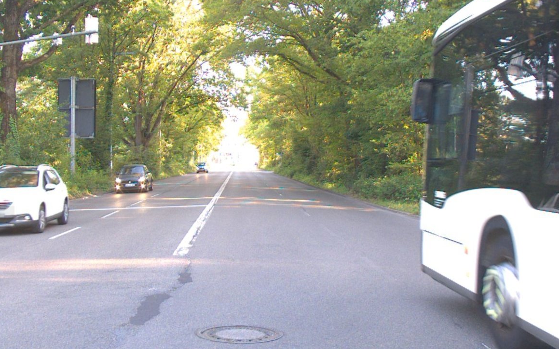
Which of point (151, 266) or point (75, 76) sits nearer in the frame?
point (151, 266)

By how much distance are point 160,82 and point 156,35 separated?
25.4ft

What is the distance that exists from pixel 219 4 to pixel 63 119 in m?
10.9

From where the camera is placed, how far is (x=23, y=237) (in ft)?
55.6

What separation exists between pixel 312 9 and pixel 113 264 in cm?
3183

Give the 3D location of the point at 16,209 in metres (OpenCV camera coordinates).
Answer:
(-6.12, 0.77, 17.93)

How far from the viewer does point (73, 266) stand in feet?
37.8

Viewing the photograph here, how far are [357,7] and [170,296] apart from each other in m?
28.4

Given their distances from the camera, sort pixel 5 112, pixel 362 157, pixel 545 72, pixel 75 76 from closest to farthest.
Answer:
pixel 545 72
pixel 5 112
pixel 362 157
pixel 75 76

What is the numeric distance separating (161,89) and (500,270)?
60.7m

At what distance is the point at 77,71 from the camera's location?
47503mm

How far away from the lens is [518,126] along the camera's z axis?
6.23 meters

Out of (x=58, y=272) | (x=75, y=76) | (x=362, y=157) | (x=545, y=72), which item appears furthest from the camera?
(x=75, y=76)

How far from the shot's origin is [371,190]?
33.0 meters

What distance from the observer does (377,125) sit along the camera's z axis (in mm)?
33227

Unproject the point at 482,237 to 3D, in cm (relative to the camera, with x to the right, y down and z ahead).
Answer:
(179, 53, 697)

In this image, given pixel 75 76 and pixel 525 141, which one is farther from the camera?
pixel 75 76

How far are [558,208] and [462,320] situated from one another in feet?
8.42

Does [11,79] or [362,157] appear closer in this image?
[11,79]

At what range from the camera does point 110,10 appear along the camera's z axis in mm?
35233

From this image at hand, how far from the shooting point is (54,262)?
12.2m

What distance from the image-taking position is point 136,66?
211 feet

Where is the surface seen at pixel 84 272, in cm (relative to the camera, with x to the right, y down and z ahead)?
(-277, 132, 1099)
